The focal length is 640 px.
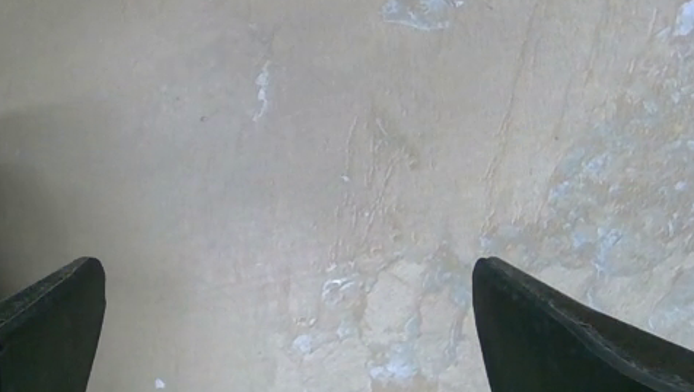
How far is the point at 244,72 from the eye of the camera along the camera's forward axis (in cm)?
31.8

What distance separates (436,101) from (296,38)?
0.249 feet

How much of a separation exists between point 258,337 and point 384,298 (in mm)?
66

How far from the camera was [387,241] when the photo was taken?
0.300 m

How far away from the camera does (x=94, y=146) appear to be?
0.335 metres

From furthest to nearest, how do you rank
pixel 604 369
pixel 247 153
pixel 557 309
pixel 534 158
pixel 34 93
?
pixel 34 93 > pixel 247 153 > pixel 534 158 > pixel 557 309 > pixel 604 369

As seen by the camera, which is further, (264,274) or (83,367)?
(264,274)

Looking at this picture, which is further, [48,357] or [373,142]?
[373,142]

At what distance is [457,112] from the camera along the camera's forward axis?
0.295 meters

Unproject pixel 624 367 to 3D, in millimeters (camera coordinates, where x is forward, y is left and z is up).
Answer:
(86, -36, -23)

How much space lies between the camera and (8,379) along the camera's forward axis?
9.5 centimetres

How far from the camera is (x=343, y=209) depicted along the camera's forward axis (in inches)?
11.99

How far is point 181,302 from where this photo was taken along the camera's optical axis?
0.321 m

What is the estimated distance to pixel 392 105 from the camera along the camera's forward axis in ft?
0.988

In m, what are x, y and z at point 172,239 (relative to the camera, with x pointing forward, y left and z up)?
(0.323, 0.091, -0.023)

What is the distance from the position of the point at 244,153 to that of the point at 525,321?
0.719ft

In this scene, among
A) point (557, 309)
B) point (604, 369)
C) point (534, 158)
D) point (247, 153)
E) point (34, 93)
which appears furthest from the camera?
point (34, 93)

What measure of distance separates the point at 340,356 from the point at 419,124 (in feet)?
0.380

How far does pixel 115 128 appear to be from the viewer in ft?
1.091

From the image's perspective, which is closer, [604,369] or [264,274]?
[604,369]

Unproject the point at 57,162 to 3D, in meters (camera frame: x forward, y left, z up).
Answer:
(0.340, 0.161, 0.019)

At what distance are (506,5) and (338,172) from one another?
0.107 meters

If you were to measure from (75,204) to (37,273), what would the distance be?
0.150ft
